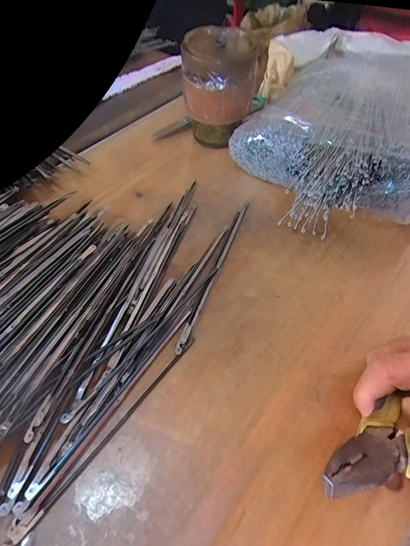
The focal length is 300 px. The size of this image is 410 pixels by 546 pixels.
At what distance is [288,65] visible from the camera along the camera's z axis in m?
0.46

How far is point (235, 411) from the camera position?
0.22m

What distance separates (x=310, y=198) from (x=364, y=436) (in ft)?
0.63

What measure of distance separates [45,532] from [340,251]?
32.3 cm

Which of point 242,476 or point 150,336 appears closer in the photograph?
point 242,476

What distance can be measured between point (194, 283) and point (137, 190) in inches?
6.10

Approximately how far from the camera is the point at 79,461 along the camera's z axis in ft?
0.67

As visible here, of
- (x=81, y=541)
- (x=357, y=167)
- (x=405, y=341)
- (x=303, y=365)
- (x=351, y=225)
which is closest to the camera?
(x=81, y=541)

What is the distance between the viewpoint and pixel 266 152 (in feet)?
1.06

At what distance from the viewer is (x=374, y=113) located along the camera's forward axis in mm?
323

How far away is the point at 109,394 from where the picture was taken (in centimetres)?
22.4

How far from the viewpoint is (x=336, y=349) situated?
24.9 centimetres

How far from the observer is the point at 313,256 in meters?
0.30

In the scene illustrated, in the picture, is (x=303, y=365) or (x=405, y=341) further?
(x=303, y=365)

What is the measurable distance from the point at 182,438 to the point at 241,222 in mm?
214

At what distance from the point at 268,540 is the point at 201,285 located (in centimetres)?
18.4

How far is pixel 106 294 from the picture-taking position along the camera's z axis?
0.847 ft

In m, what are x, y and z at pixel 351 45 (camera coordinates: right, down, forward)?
(0.245, -0.379, 0.500)

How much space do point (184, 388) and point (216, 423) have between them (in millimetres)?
34

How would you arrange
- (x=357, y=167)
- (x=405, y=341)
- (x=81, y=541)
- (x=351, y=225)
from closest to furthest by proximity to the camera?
(x=81, y=541)
(x=405, y=341)
(x=357, y=167)
(x=351, y=225)

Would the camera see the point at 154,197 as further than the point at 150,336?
Yes

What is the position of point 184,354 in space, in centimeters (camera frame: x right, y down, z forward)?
(-1.7, 6.7, 24.5)

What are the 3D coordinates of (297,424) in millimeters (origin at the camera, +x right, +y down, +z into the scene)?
(67, 110, 218)
